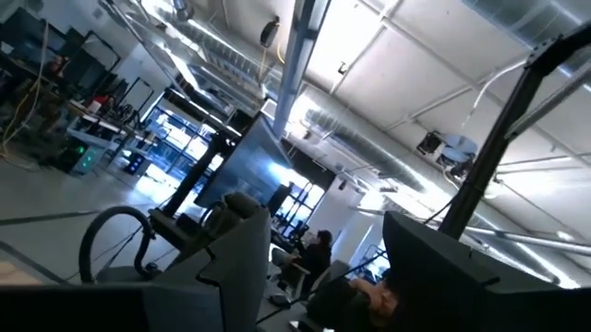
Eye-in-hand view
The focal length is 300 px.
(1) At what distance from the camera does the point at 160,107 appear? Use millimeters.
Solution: That's 5223 millimeters.
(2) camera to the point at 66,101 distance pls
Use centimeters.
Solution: 383.2 centimeters, roughly.
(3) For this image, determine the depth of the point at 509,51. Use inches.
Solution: Approximately 83.9 inches.
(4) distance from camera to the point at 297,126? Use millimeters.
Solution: Roughly 5305 millimeters from the viewpoint.
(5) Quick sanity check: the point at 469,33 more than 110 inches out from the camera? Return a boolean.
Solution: false
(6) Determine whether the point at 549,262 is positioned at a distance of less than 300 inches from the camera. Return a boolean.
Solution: true
